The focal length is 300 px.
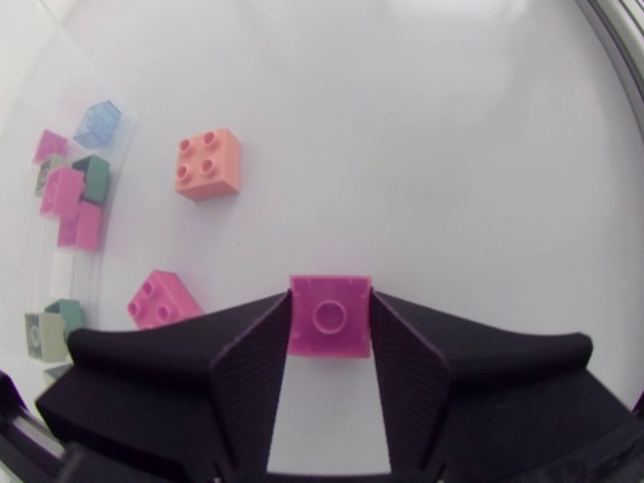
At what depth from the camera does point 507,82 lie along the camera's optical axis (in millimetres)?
138

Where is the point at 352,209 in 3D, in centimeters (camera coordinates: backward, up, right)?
(-14.4, 1.5, 1.4)

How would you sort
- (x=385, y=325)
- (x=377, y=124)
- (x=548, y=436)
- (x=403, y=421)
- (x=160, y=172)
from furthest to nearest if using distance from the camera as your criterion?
(x=160, y=172) > (x=377, y=124) > (x=385, y=325) > (x=403, y=421) > (x=548, y=436)

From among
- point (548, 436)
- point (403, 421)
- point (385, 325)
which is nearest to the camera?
point (548, 436)

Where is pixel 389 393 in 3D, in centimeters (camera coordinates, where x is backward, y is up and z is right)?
(-7.9, -4.5, 1.9)

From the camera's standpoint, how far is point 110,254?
0.174 metres

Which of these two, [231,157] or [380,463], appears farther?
[231,157]

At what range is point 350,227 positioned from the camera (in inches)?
5.62

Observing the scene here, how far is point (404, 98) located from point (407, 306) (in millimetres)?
119

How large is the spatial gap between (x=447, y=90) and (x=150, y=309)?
19.8 centimetres

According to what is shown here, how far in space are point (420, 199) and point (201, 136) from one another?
4.60 inches

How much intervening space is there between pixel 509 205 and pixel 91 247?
25.1 centimetres

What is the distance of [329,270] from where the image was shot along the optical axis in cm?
14.1

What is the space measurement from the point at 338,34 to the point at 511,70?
0.116 meters

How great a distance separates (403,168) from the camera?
143 mm

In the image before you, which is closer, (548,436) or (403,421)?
(548,436)

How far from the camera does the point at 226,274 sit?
152mm

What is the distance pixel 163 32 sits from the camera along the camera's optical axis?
215mm

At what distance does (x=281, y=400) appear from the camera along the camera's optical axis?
0.135m

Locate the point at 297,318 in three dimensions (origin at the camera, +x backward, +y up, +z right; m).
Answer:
(-0.111, -0.029, -0.009)

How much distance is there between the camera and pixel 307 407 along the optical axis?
0.131 meters

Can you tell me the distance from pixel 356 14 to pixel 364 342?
20.6 cm

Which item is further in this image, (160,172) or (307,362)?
(160,172)
